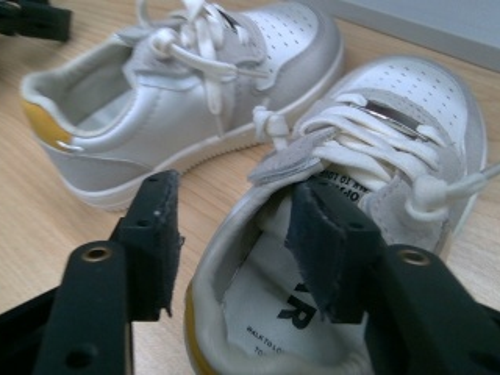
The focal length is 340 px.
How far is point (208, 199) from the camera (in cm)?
17.7
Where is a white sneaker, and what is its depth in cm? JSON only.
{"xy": [138, 111], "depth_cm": 13.9}
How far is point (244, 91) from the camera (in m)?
0.151
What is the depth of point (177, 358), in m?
0.144
